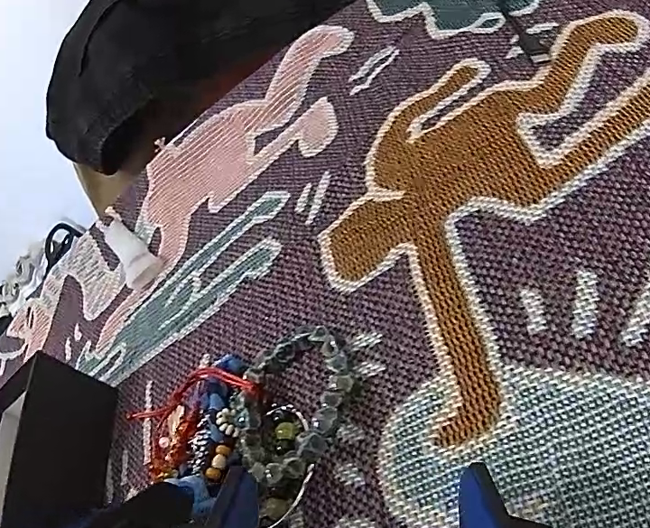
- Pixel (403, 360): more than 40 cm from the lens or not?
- No
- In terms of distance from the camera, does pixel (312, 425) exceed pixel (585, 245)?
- Yes
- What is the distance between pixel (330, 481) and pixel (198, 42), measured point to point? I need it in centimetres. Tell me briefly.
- Roughly 53.5 cm.
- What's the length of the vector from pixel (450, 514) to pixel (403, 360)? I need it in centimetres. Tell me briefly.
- About 6.1 cm apart.
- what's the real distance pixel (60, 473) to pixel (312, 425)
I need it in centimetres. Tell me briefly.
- 16.5 cm or so.
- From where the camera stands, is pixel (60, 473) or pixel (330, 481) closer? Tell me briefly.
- Closer: pixel (330, 481)
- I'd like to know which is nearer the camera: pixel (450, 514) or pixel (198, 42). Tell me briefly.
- Should be pixel (450, 514).
